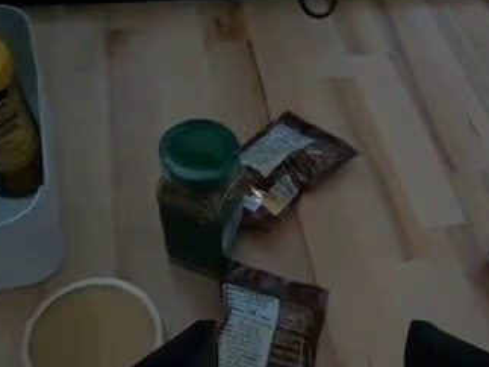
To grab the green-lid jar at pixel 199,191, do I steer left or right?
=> Left.
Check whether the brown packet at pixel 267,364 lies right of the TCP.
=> No.
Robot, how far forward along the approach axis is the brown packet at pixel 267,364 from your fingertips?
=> ~17.0 centimeters.
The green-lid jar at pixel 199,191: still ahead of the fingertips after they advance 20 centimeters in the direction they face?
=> No.
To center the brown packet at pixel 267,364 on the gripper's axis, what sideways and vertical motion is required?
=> Left by 1.4 centimeters, then down by 11.7 centimeters.
